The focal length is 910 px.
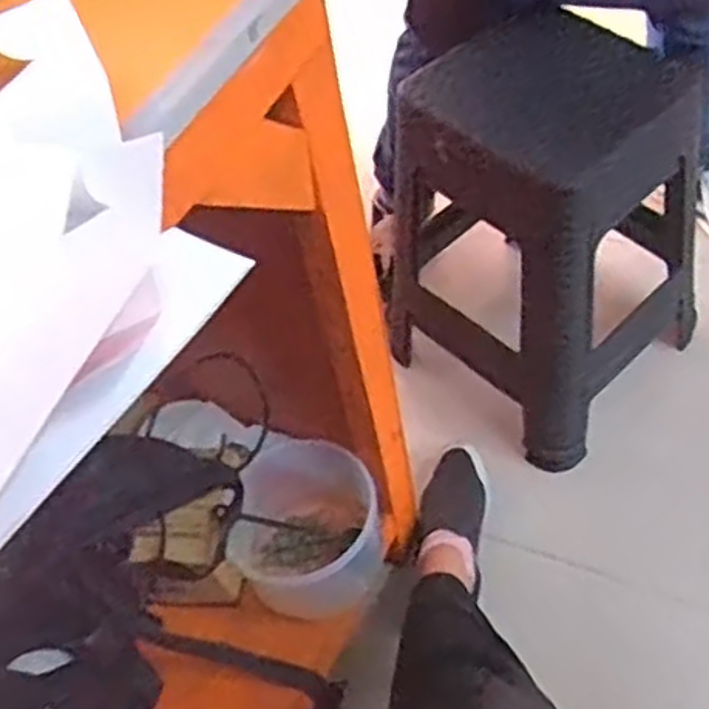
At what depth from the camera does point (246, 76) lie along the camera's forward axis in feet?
1.859

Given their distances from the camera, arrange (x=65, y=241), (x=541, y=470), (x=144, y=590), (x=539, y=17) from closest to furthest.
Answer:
(x=65, y=241), (x=144, y=590), (x=539, y=17), (x=541, y=470)

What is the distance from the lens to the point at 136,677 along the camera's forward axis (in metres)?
1.043

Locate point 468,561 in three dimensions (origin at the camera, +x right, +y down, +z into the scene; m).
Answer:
(0.148, 0.260, 1.157)

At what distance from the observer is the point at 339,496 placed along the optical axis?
43.01 inches

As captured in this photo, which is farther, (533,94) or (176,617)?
(533,94)

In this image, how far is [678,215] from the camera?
128.9 cm

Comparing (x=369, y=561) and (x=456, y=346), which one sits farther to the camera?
(x=456, y=346)

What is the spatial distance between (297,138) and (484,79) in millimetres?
686

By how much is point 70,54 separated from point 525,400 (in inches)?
34.88

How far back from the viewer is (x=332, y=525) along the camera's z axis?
43.45 inches

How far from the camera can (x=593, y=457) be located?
1.265 meters

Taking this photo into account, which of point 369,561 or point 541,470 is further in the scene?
point 541,470

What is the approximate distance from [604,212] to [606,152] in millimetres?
102

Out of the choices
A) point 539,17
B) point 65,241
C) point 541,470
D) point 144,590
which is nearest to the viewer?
point 65,241

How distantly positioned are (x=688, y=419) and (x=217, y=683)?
69.6 cm

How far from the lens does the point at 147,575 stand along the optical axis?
3.270ft

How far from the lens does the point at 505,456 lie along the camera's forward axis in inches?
51.76

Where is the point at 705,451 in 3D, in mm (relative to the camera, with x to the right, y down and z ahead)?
(487, 135, 1215)

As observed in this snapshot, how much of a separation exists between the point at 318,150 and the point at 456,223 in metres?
0.540

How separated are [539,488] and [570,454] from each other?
73 mm

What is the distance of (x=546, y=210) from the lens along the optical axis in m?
1.070

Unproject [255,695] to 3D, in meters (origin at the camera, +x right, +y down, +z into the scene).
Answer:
(-0.103, 0.376, 1.058)
